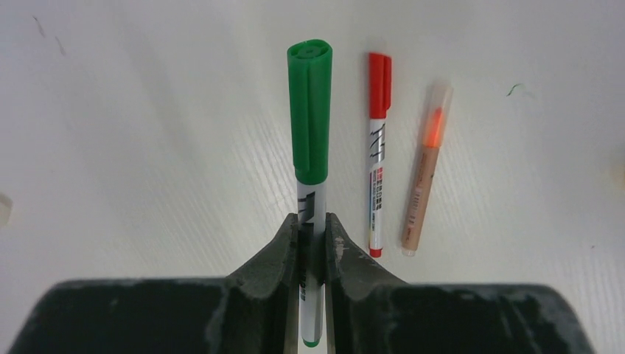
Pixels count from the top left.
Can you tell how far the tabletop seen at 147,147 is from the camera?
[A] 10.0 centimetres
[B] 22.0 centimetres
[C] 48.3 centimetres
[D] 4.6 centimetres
B

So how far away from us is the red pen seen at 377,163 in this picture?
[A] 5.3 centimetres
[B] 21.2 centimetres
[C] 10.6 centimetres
B

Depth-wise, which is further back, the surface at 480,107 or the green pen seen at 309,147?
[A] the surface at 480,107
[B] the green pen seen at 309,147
A

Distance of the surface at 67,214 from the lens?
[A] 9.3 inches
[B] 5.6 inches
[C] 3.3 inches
A

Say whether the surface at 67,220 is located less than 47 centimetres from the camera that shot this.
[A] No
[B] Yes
B

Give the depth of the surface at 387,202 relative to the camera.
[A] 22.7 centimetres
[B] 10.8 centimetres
A

